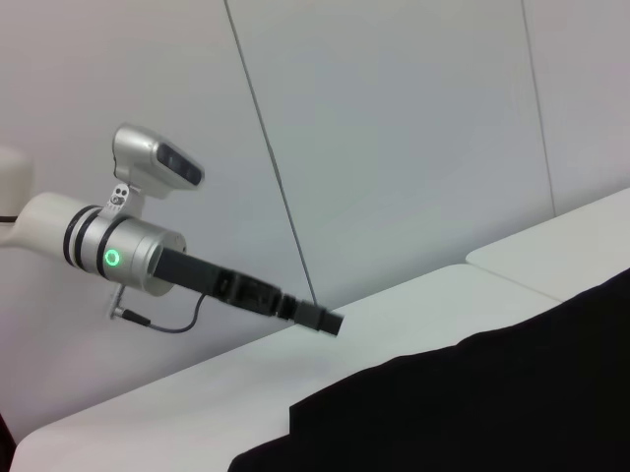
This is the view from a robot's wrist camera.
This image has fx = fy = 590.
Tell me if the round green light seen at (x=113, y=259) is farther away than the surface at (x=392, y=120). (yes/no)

No

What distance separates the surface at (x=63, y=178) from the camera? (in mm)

I'd say 686 millimeters.

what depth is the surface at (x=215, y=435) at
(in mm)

About 592 millimeters.

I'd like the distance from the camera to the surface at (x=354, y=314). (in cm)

Somewhere near 76.9 centimeters.

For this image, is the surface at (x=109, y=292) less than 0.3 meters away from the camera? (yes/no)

No

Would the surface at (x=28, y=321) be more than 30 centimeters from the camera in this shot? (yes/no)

Yes

